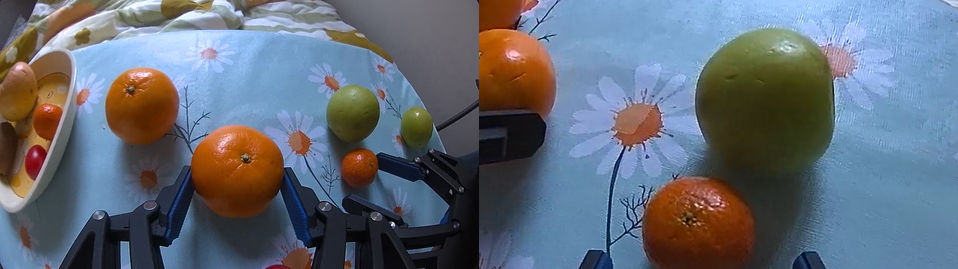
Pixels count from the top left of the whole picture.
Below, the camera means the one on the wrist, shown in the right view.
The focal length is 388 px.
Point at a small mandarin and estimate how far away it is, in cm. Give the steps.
Location: (698, 230)
Endpoints: (643, 235), (754, 229)
Apparent span = √((754 − 643)² + (235 − 229)²) = 111 px
Real span ≈ 3.4 cm
Distance from the camera = focal length × real span / apparent span = 388 × 3.4 / 111 = 11.9 cm
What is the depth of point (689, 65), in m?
0.178
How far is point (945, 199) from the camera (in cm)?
13.7
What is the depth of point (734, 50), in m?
0.119
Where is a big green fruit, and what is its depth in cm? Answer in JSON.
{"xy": [765, 102], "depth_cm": 11.1}
